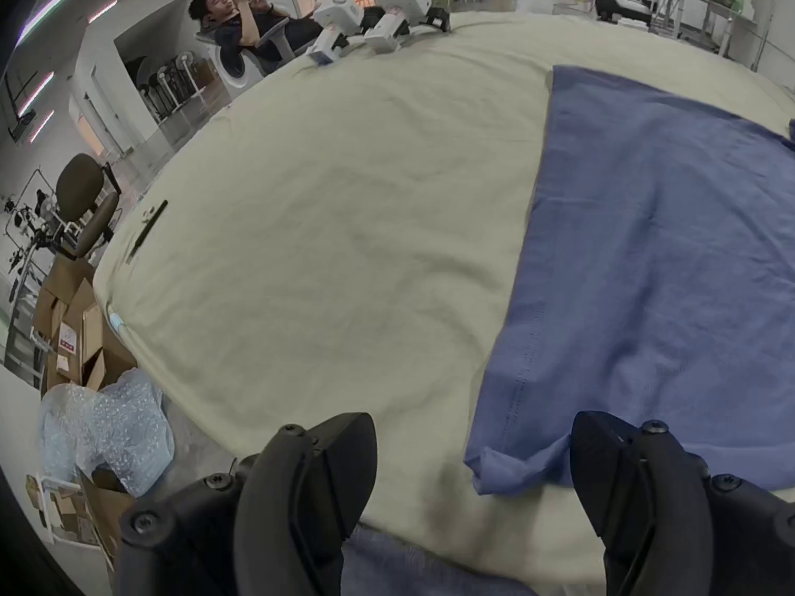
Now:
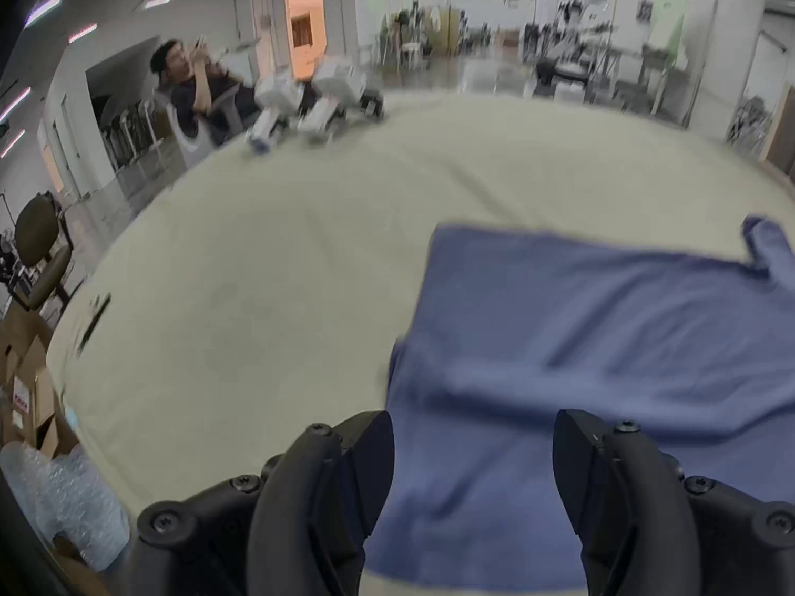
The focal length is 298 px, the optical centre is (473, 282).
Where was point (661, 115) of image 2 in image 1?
[728, 59]
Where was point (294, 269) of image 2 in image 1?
[378, 142]
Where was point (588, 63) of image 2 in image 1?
[649, 2]
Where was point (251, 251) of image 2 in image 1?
[327, 135]
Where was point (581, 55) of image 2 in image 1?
out of view
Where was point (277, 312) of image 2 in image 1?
[362, 177]
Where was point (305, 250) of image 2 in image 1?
[388, 128]
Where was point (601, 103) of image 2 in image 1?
[666, 37]
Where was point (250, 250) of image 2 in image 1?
[325, 134]
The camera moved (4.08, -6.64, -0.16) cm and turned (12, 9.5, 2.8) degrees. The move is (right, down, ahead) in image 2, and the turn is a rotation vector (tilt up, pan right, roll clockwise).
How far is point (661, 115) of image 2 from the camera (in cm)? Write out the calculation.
In image 1: (728, 59)
Lens distortion: too large to triangulate
Depth ≈ 291.5 cm
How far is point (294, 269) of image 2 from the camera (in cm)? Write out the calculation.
In image 1: (378, 142)
Lens distortion: too large to triangulate
Depth ≈ 28.3 cm
